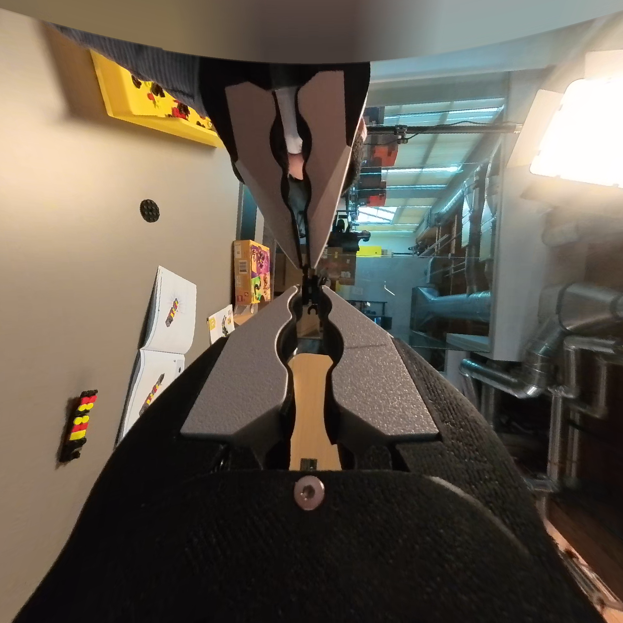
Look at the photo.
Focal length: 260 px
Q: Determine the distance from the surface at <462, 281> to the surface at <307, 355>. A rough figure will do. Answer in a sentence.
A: The straight-line distance between the surface at <462, 281> and the surface at <307, 355> is 513 cm.
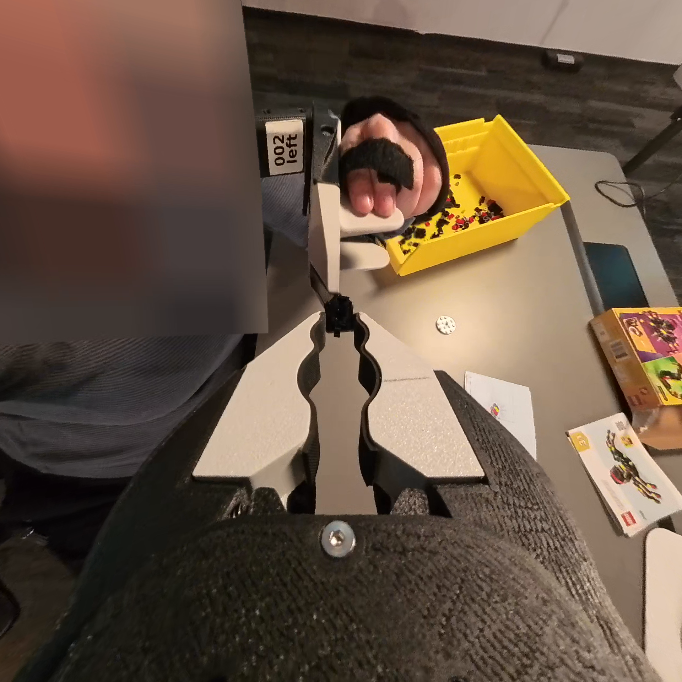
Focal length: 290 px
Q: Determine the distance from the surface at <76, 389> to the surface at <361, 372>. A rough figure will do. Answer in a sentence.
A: The straight-line distance between the surface at <76, 389> and the surface at <361, 372> is 35 cm.
